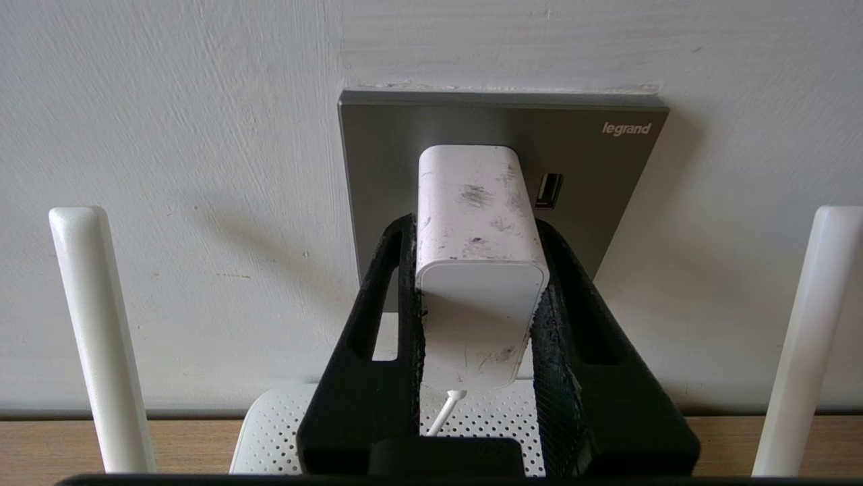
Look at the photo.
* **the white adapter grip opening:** 0.028 meters
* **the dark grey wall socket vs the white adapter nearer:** the white adapter
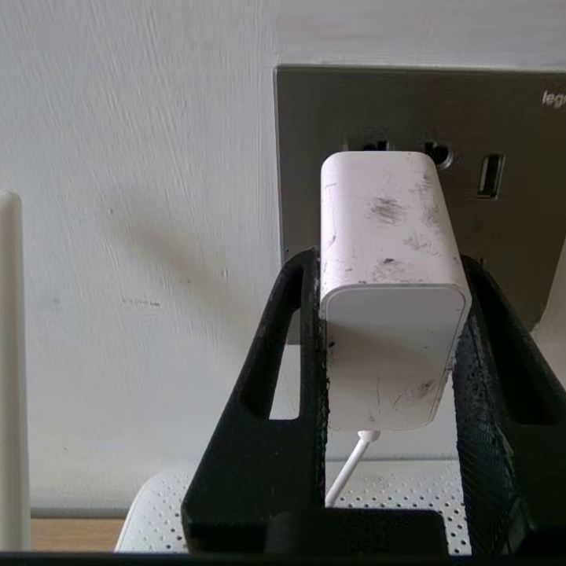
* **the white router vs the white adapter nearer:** the white adapter
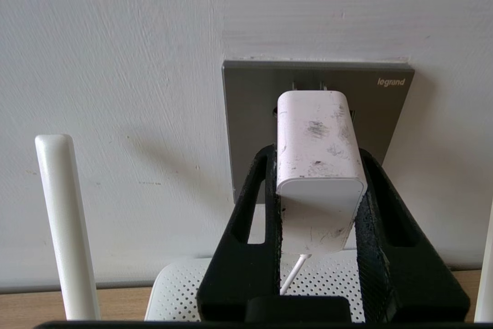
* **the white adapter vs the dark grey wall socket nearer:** the white adapter
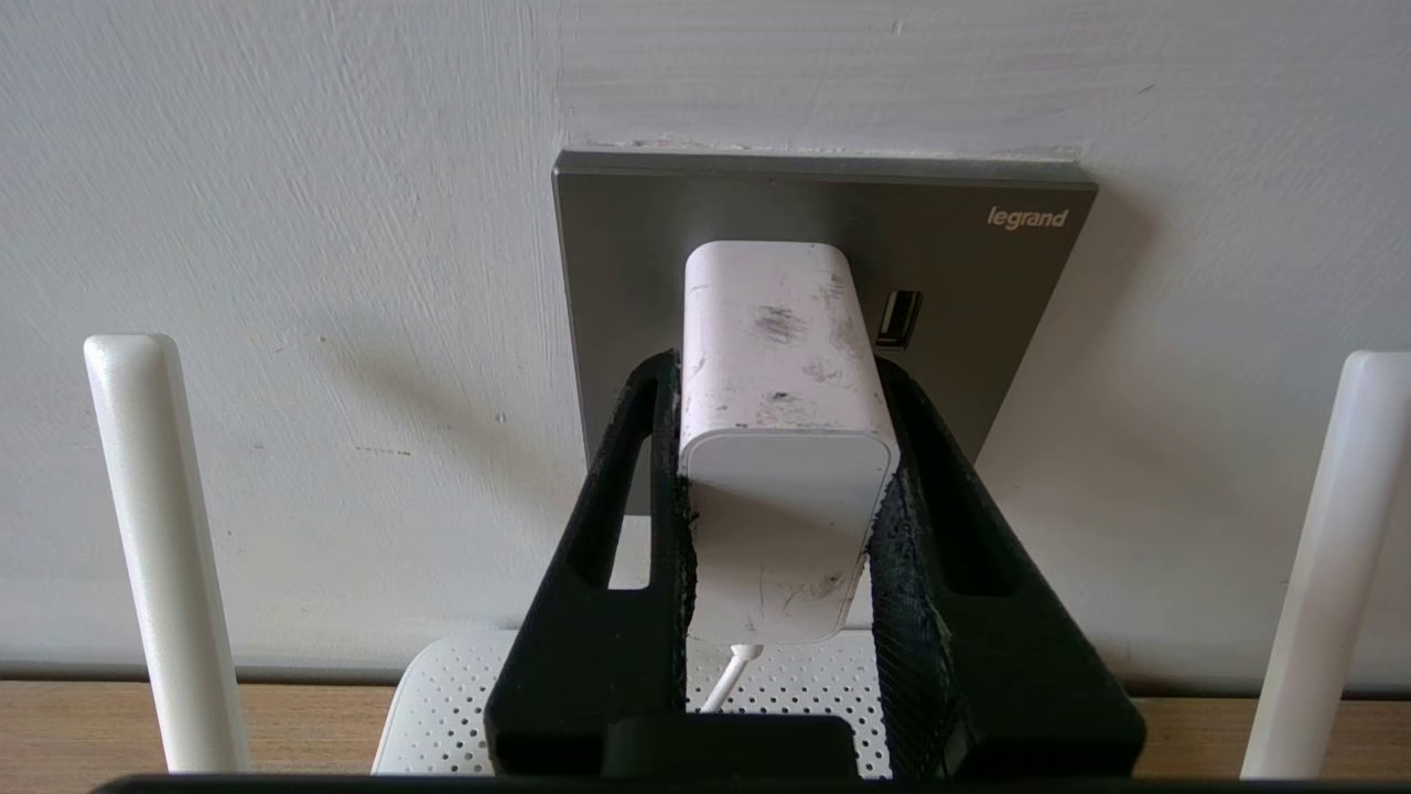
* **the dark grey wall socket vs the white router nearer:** the dark grey wall socket
